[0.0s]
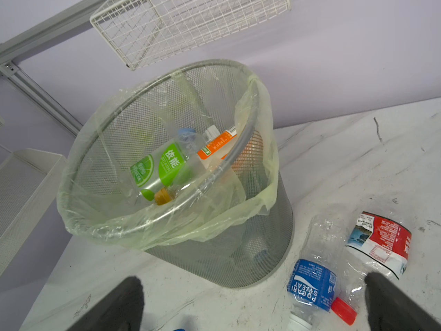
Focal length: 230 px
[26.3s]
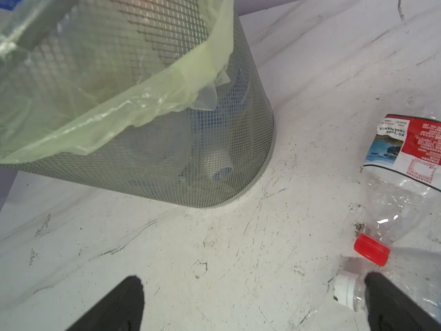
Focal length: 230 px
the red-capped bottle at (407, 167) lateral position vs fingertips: right by 6.3 inches
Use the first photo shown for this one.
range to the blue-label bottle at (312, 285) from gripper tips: 10.7 inches
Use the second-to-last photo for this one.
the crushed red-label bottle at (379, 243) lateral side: right
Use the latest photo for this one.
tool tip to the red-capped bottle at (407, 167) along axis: 5.8 inches
